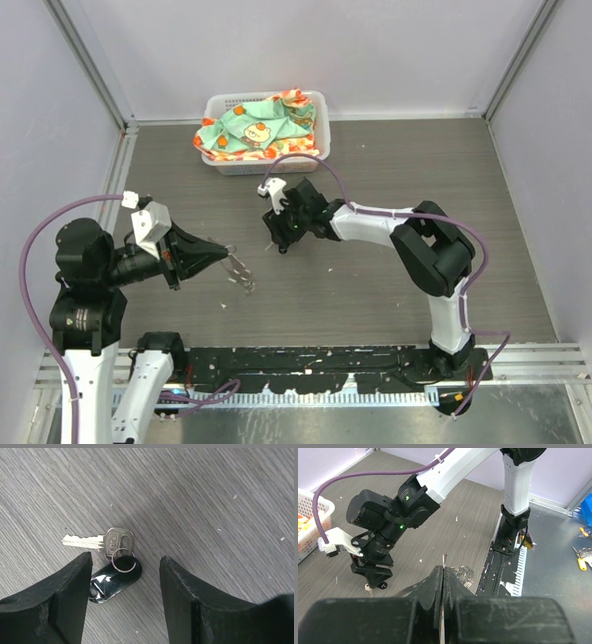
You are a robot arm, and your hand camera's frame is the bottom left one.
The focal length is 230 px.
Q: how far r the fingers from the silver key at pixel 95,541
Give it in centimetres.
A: Looks like 3 centimetres.
